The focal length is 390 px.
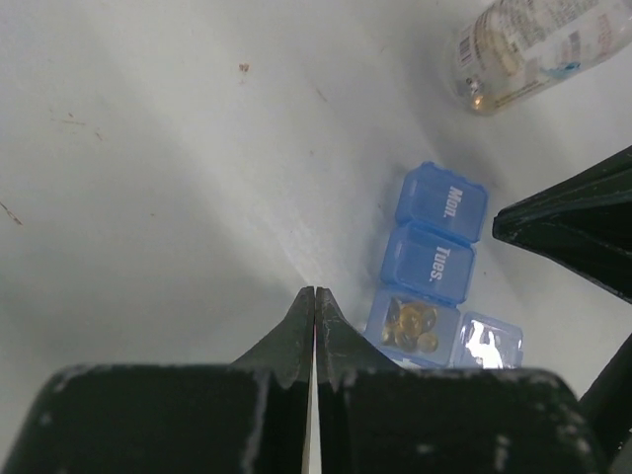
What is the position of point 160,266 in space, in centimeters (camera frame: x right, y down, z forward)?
(-6.0, 1.0, 14.6)

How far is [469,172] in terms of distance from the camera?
207 mm

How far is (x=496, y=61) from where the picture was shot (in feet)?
0.584

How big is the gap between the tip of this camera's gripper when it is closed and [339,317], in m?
0.040

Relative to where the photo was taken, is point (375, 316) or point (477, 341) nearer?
point (375, 316)

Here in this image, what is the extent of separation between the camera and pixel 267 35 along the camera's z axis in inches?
6.71

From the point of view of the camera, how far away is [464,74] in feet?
0.638

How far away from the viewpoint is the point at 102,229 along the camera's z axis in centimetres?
14.0

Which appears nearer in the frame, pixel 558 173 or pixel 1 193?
pixel 1 193

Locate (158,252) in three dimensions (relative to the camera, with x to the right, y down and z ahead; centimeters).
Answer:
(-6.1, 0.5, 14.6)

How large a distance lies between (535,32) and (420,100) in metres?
0.057

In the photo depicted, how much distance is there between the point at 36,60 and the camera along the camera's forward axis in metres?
0.137

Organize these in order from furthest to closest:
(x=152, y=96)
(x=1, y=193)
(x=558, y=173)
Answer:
(x=558, y=173) > (x=152, y=96) > (x=1, y=193)

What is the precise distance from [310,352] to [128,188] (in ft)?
0.329

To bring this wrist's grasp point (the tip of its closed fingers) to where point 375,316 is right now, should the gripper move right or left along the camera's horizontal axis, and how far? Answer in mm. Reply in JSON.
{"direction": "right", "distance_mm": 27}

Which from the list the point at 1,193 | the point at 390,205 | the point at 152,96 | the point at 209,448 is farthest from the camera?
the point at 390,205

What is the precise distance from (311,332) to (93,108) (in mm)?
117

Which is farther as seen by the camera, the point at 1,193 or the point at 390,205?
the point at 390,205

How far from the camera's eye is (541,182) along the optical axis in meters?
0.227

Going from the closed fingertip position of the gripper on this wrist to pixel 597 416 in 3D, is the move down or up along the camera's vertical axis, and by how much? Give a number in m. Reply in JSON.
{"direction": "down", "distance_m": 0.093}

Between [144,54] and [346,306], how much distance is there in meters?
0.133

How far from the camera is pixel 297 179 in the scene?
17.0 cm

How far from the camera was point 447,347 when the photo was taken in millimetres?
172

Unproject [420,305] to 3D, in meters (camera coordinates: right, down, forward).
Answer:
(0.043, 0.028, 0.166)

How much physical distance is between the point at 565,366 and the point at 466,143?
0.142 meters

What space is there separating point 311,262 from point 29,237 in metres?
0.104

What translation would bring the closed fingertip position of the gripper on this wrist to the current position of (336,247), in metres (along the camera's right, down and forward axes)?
(0.009, -0.014, 0.025)
